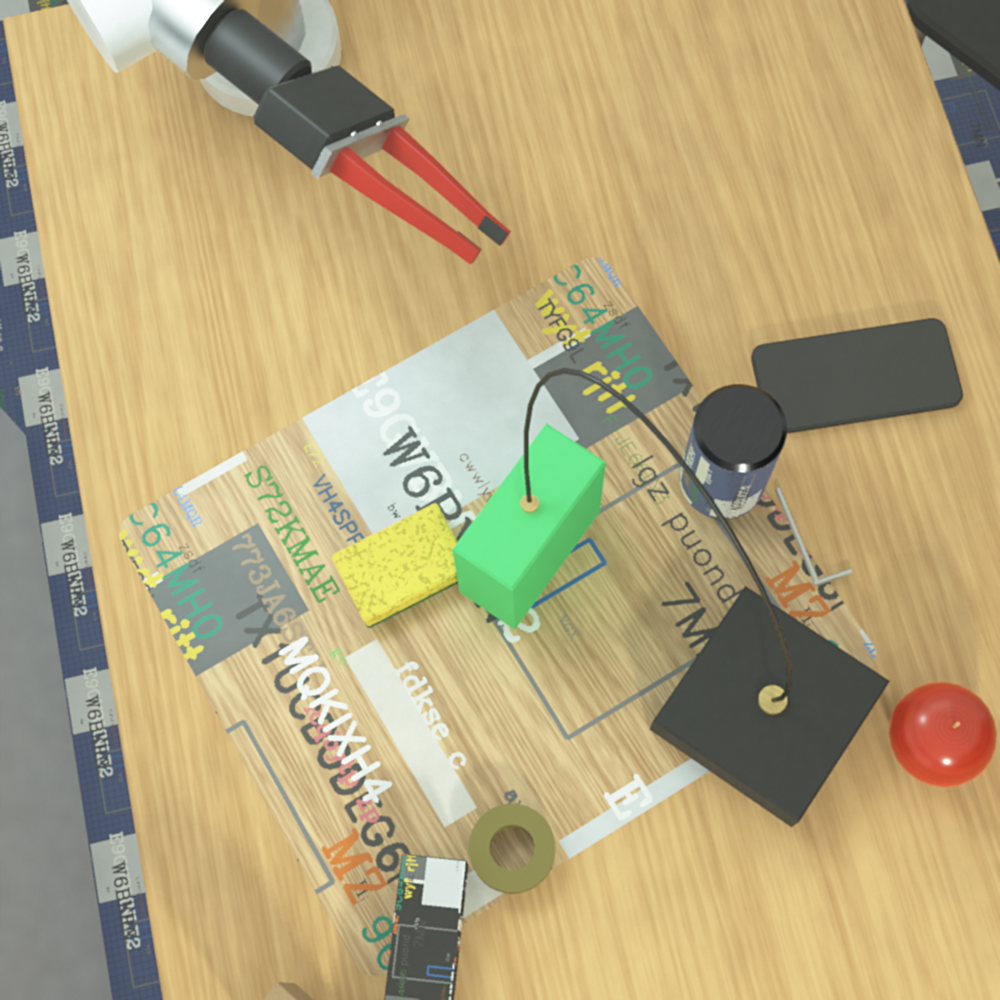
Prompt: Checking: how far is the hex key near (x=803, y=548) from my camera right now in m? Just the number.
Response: 1.214

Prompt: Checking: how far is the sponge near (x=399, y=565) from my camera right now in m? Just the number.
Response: 1.193

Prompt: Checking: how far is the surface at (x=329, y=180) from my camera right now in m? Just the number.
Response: 1.322

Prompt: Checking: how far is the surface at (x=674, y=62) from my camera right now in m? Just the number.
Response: 1.349

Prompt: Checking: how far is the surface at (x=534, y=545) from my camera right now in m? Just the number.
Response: 1.096

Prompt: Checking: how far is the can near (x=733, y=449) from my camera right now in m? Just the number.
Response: 1.114

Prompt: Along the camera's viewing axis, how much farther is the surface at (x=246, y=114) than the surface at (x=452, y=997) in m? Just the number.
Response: 0.239

